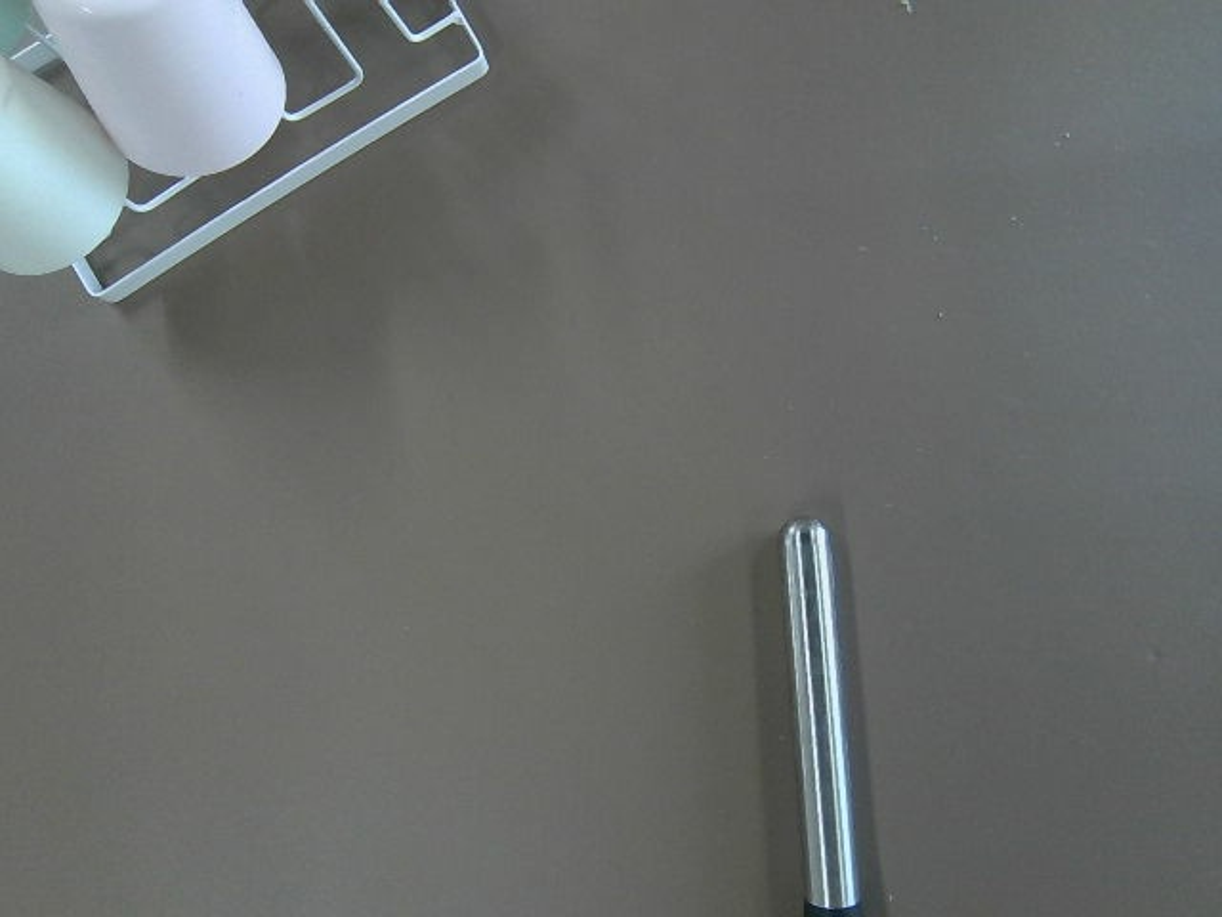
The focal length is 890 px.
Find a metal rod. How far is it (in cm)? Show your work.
Position in the image: (833, 889)
Edge pixels: (796, 717), (844, 714)
Size in pixels = √((844 − 796)² + (717 − 714)²) = 48 px
Actual size ≈ 2.2 cm
Distance from the camera = focal length × actual size / size in pixels = 890 × 2.2 / 48 = 40.8 cm
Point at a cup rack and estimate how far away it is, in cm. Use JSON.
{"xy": [146, 258], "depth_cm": 45.2}
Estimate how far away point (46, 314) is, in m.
0.455
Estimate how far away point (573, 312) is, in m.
0.440
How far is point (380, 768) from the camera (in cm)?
43.2
